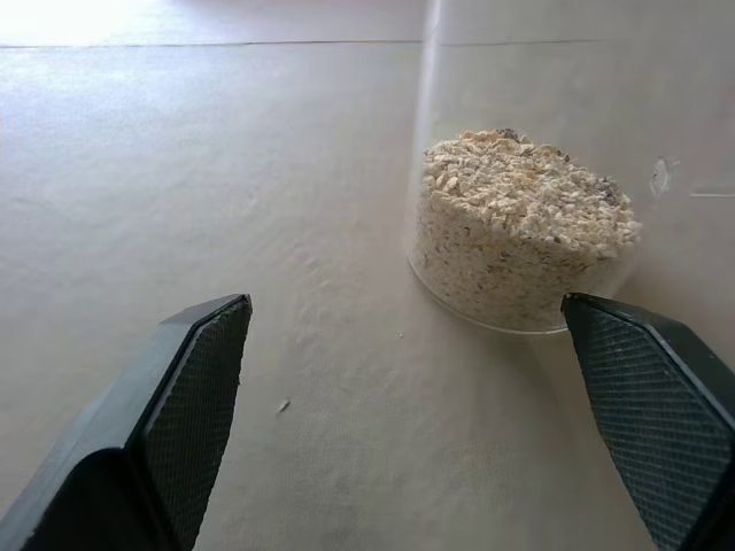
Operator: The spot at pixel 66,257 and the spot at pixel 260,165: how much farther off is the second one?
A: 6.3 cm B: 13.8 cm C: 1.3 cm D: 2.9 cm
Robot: D: 2.9 cm
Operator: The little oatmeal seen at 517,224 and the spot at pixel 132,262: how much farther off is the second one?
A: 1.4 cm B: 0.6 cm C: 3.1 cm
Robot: C: 3.1 cm
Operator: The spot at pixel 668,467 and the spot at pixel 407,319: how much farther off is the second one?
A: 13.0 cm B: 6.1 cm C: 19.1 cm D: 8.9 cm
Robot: B: 6.1 cm
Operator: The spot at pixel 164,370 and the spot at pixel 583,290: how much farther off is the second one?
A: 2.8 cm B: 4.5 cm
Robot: B: 4.5 cm
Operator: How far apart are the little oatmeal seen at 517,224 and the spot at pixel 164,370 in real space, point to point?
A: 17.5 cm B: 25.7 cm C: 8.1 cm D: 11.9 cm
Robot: C: 8.1 cm
